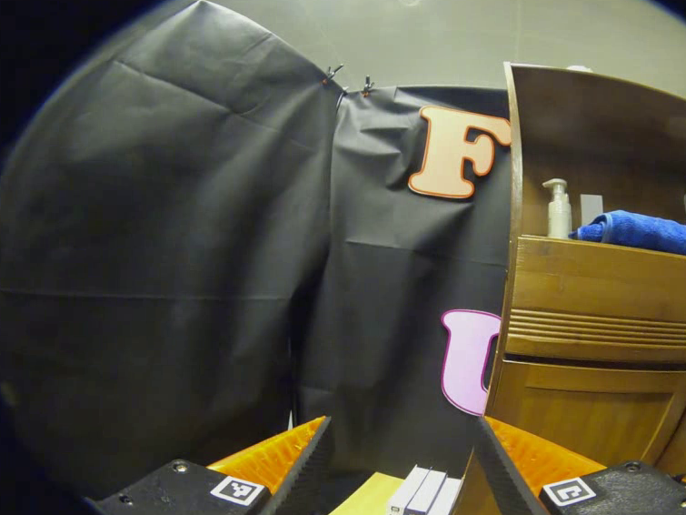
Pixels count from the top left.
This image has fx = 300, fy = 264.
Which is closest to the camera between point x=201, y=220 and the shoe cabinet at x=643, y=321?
shoe cabinet at x=643, y=321

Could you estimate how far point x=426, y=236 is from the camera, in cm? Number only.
64.7

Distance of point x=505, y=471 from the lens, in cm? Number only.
6.7

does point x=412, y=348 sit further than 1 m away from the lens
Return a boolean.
False

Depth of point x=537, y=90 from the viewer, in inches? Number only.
15.5

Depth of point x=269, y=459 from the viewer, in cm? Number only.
9.0

